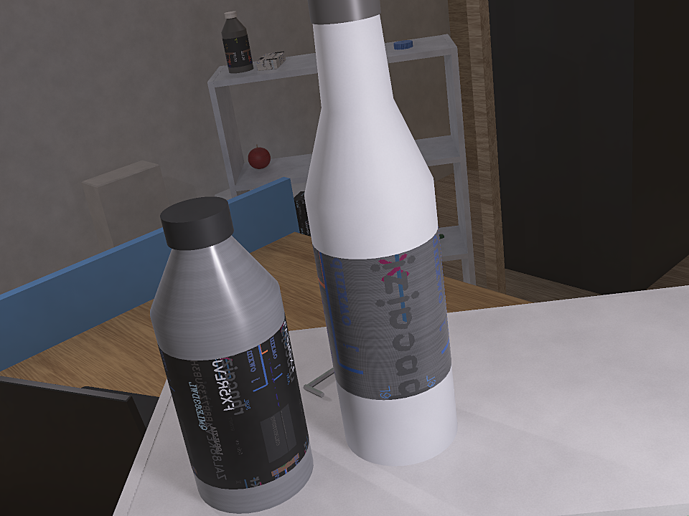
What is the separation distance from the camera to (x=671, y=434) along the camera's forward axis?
0.388m

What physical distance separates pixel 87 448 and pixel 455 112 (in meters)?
1.493

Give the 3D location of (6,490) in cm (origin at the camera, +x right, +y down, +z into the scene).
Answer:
(-36.6, 25.2, 85.6)

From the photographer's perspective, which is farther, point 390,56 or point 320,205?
point 390,56

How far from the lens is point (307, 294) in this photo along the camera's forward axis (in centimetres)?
131.0

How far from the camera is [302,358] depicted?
501 mm

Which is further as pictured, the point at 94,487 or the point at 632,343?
the point at 94,487

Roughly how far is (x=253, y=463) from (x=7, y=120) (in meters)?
2.652

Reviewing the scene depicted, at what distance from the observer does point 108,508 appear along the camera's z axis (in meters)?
0.790

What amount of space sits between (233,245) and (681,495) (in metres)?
0.227

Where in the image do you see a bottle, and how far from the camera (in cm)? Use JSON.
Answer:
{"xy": [229, 363], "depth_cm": 34.5}

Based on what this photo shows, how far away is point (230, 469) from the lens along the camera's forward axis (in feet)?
1.209

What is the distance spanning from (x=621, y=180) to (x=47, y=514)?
2.360 metres

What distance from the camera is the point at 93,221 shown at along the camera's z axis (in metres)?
2.535

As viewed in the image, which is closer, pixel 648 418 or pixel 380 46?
pixel 380 46

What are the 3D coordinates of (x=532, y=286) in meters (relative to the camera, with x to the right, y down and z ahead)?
(0.748, 0.112, 3.143)

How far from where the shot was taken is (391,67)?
396.8 centimetres

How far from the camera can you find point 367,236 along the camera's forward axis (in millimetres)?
344
